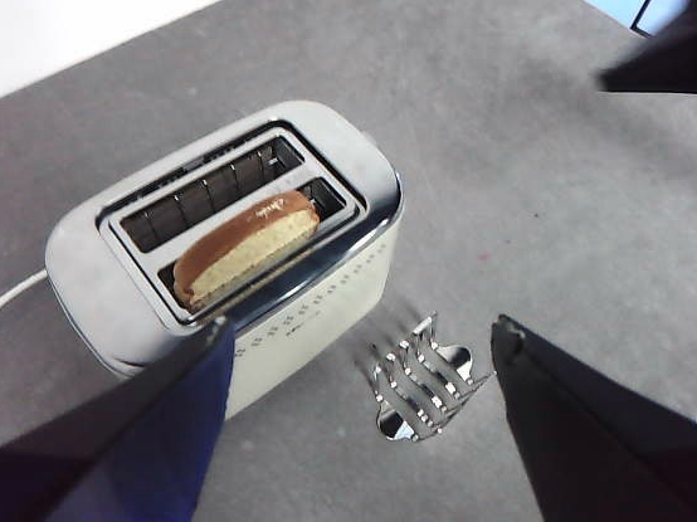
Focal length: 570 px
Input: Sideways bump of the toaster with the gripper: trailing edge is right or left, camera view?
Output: right
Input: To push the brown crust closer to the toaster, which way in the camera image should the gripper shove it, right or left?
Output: left
